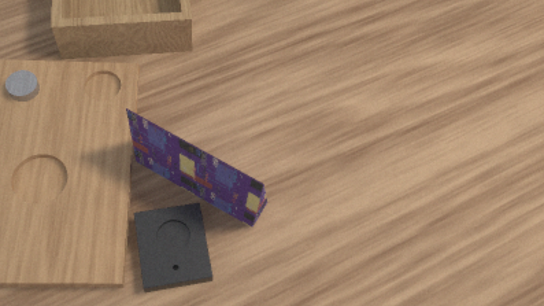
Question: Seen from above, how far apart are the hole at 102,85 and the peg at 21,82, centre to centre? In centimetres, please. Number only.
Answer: 6.6

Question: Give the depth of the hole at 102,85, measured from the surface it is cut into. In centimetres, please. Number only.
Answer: 0.5

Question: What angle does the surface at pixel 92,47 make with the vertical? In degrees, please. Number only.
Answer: 0

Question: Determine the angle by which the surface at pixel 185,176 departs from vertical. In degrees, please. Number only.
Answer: 0

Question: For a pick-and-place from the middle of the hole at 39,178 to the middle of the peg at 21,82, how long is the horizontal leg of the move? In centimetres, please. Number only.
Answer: 8.7

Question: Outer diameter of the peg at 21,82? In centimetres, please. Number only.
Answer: 2.6

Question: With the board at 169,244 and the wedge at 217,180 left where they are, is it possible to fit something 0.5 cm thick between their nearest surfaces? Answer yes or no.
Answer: Yes.

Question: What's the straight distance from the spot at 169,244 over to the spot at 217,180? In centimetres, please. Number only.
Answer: 6.5

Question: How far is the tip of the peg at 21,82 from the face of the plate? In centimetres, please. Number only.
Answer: 0.9

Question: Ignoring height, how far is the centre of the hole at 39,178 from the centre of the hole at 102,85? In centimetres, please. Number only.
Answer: 9.8

